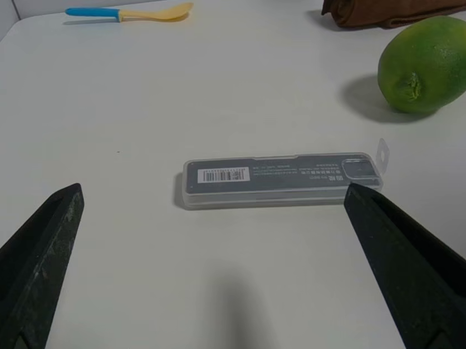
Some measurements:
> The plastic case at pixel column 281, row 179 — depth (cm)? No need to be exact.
approx. 23 cm
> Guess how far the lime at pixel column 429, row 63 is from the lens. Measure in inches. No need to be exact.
approx. 10 in
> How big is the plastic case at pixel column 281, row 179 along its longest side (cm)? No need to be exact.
approx. 12 cm
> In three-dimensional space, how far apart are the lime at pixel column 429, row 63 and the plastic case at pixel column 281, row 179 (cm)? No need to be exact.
approx. 13 cm
